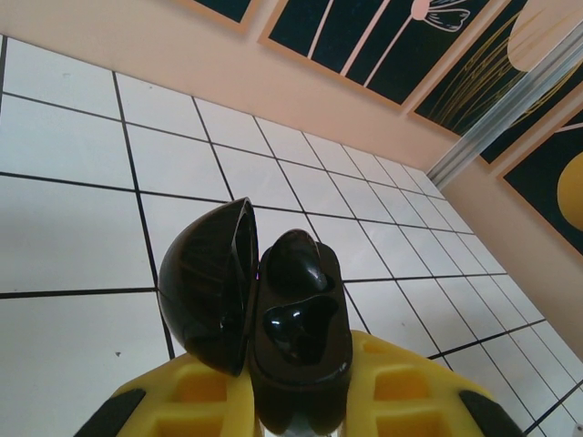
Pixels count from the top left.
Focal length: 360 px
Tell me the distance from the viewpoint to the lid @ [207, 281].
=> 65 mm
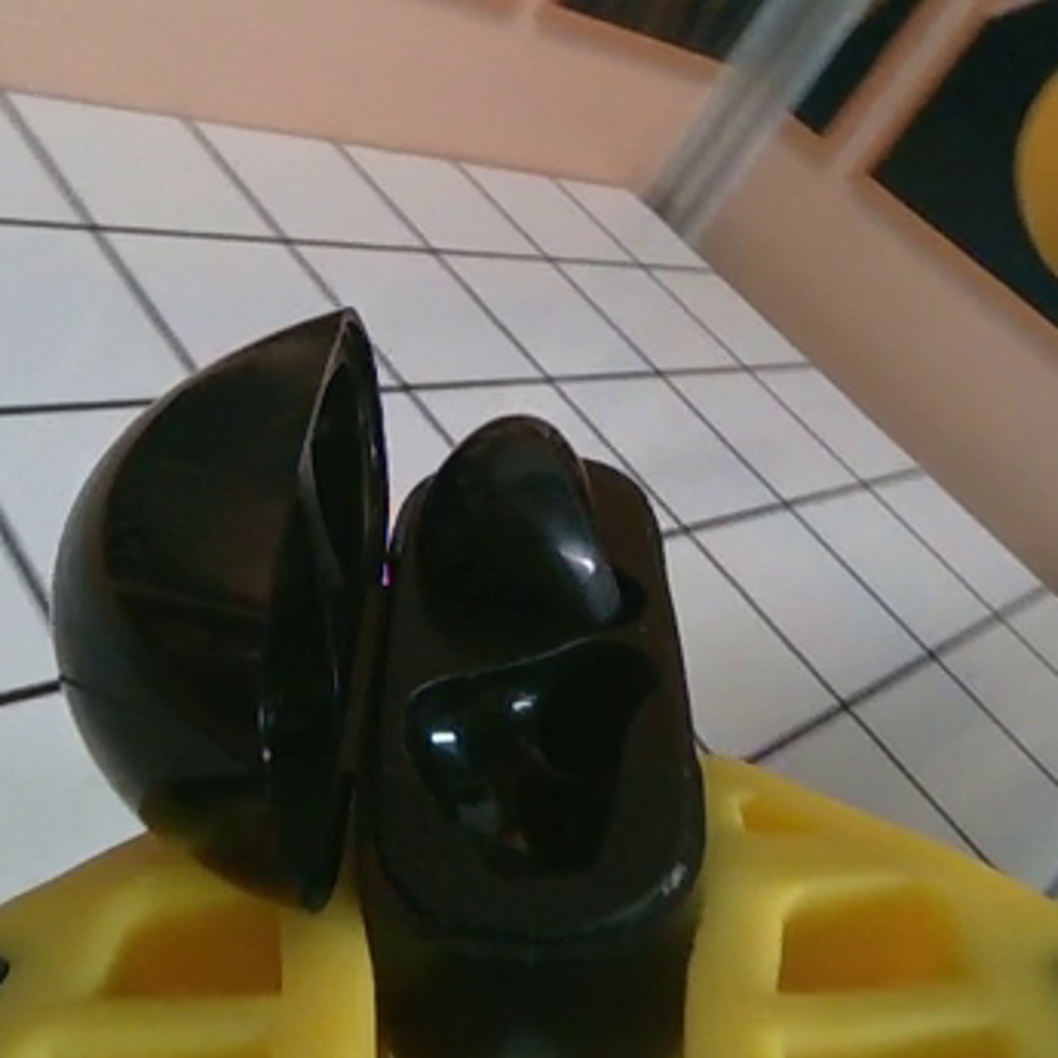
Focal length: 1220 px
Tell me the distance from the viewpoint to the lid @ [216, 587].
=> 65 mm
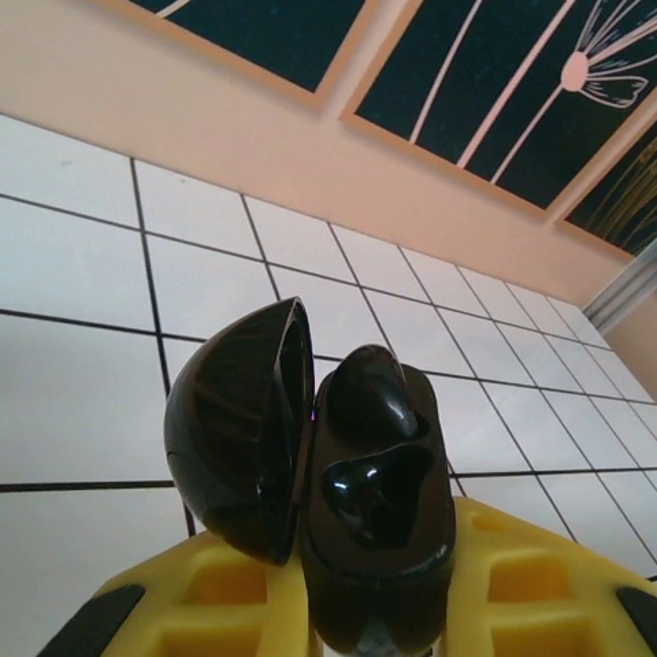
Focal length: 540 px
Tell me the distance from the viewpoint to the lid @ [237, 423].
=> 65 mm
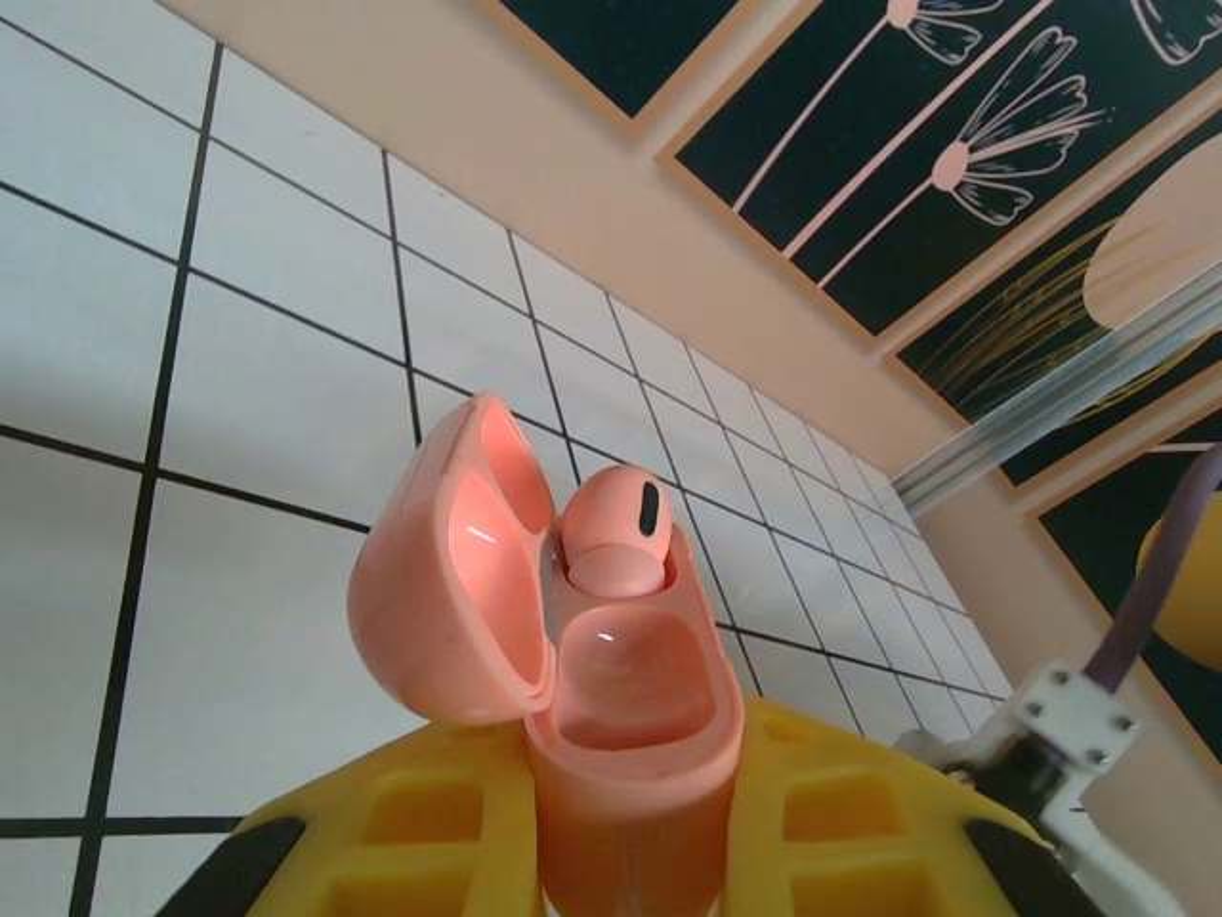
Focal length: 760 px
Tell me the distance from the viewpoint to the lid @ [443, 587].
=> 66 mm
